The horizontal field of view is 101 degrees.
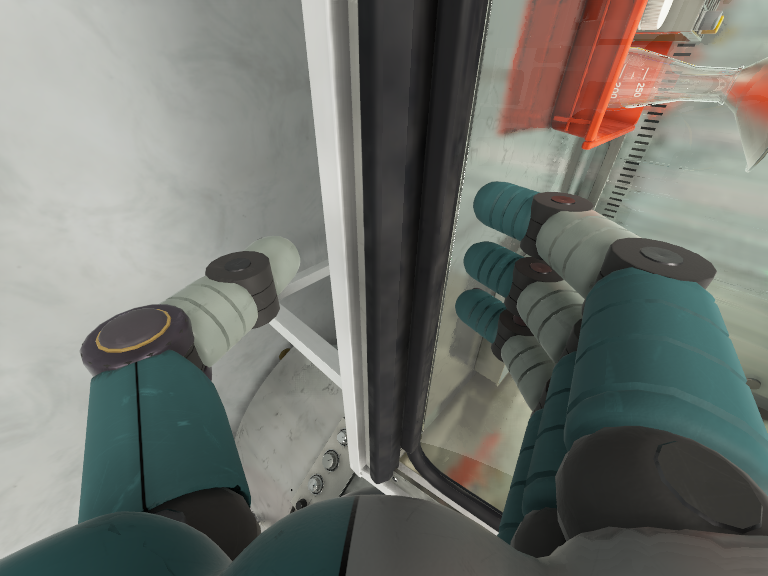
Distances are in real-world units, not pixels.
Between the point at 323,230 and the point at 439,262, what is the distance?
1008mm

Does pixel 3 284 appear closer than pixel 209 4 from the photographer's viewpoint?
Yes

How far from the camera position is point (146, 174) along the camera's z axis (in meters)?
0.771

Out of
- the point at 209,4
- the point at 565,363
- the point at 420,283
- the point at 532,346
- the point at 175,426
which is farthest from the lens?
the point at 209,4

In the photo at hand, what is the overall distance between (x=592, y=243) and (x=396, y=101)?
0.175m

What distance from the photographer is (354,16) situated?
23.2 cm

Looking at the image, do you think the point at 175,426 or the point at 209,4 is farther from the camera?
the point at 209,4

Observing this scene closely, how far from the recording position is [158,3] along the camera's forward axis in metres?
0.666

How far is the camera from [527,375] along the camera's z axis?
164 millimetres

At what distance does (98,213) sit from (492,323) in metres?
0.928

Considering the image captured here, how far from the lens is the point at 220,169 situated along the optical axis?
88.7 cm

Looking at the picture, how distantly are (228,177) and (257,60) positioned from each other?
315 millimetres

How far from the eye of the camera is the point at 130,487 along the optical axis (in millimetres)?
75

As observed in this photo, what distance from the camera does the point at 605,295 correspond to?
0.094 m

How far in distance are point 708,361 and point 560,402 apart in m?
0.047

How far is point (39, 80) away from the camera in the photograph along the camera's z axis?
595mm

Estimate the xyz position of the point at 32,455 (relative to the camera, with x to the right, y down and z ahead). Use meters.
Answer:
(-0.934, 0.445, 0.844)

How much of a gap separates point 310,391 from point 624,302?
4.094 feet

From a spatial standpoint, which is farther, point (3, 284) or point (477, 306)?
point (3, 284)

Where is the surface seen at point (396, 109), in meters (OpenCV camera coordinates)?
(0.009, -0.130, 0.231)

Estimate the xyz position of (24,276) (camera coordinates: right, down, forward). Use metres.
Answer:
(-0.781, -0.025, 0.690)

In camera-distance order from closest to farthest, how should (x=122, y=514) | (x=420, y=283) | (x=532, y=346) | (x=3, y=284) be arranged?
1. (x=122, y=514)
2. (x=532, y=346)
3. (x=420, y=283)
4. (x=3, y=284)

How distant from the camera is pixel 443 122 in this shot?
0.238 m
